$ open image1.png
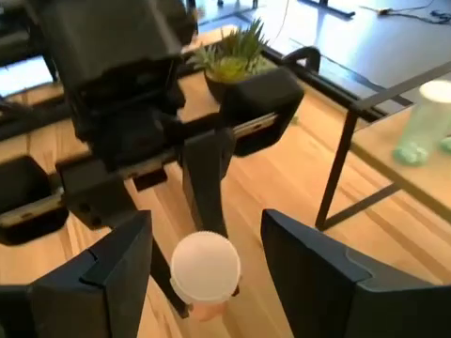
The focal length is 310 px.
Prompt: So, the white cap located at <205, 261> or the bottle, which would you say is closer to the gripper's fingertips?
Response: The white cap.

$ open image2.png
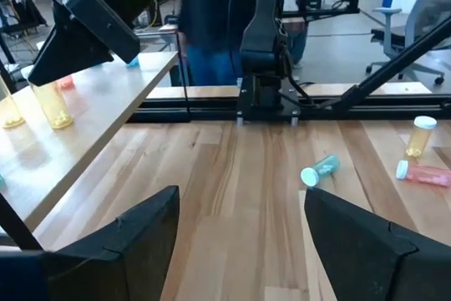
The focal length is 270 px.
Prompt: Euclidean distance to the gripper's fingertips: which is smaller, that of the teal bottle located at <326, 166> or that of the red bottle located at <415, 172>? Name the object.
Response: The teal bottle.

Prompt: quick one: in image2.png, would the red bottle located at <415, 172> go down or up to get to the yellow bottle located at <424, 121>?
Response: Up.

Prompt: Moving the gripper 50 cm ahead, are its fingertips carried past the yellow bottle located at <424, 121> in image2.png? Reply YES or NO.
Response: YES.

